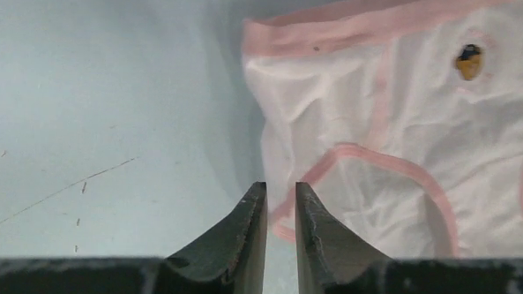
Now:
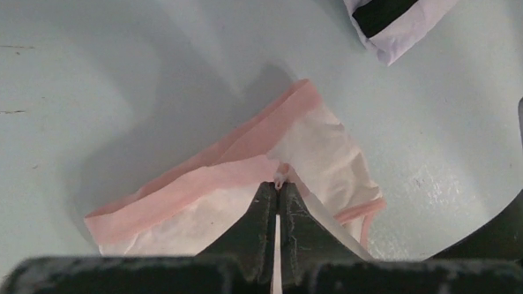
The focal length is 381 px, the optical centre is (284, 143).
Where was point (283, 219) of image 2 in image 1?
on the gripper
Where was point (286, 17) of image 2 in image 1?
out of view
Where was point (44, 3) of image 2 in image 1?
out of view
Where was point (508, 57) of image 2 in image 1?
out of view
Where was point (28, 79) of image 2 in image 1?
out of view
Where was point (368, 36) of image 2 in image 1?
out of view
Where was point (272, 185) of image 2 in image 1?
on the gripper
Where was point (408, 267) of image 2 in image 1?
on the gripper
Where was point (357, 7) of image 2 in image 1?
out of view
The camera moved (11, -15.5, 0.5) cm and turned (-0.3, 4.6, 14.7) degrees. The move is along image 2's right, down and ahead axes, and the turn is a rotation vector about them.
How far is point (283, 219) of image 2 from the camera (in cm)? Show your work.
Match in image 1: it moves with the camera, so can't triangulate
Estimated depth ~ 10.6 cm
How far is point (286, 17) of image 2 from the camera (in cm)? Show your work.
Match in image 1: out of view, so can't triangulate
Estimated depth ~ 21.2 cm
